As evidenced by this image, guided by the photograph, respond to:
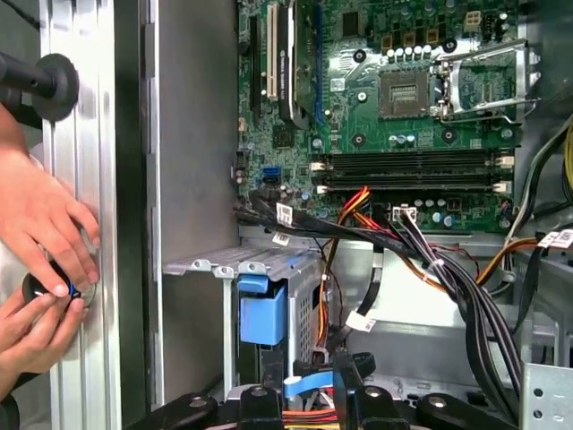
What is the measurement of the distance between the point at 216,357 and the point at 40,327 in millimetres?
213

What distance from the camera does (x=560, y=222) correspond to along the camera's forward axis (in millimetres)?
280

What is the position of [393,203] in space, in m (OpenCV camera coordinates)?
(0.093, -0.013, 0.303)

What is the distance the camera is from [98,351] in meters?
0.45

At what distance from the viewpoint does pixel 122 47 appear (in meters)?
0.20

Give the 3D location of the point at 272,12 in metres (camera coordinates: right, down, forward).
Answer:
(-0.011, -0.193, 0.330)

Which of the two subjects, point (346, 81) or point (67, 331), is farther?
point (67, 331)

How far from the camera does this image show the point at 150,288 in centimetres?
21.3

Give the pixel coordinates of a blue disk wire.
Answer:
(306, 383)

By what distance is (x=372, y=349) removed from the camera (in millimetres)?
341

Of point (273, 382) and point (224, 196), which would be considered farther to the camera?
point (224, 196)

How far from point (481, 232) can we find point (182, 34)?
0.28 meters

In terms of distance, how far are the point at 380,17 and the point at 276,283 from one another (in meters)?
0.25

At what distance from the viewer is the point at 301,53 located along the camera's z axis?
27.1 centimetres

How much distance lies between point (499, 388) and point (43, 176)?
509mm

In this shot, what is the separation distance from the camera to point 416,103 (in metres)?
0.30

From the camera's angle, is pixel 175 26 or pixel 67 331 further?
pixel 67 331

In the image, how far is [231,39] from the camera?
34.4 cm
